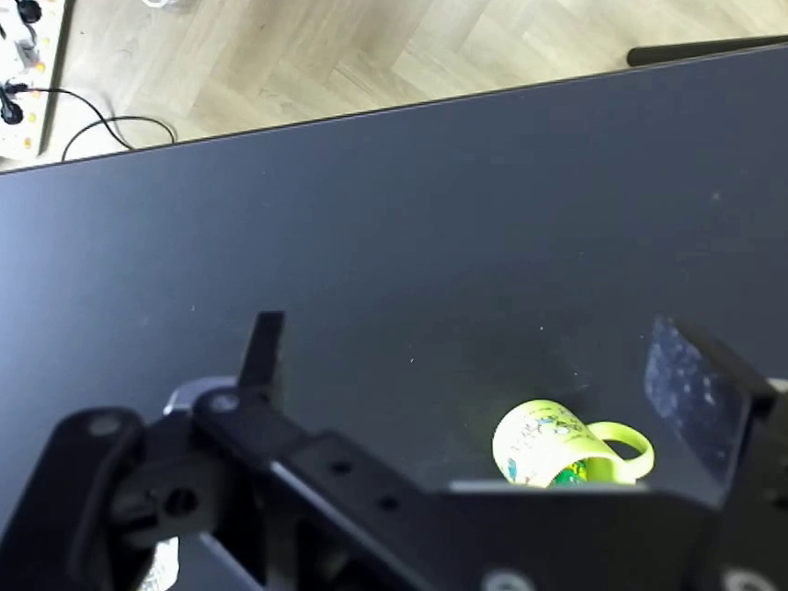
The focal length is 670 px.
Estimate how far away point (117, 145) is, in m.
1.246
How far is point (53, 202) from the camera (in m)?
0.505
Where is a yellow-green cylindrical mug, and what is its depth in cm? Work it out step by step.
Pixel: (535, 443)
Edge pixels: (492, 443), (651, 443)
Size in pixels = 651 - 492 = 159 px
Actual size ≈ 13.3 cm
Depth = focal length · actual size / size in pixels = 670 · 13.3 / 159 = 56.0 cm
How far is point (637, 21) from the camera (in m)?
1.350
